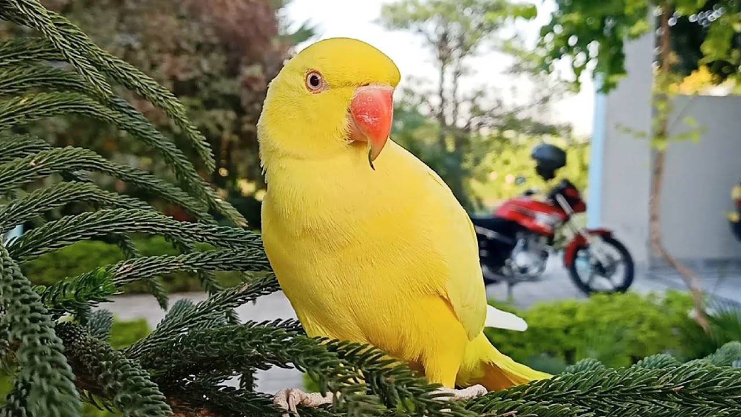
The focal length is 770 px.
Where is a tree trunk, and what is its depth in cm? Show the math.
Location: (659, 178)
Edges: (661, 4), (697, 322)
Size in the image = √((697 - 661)² + (322 - 4)²) = 320 px
Actual size ≈ 197.2 cm
Depth = focal length · actual size / size in the image = 770 · 197.2 / 320 = 474.5 cm
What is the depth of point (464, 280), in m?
1.926
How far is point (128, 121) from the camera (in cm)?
201.1
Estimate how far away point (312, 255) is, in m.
1.824
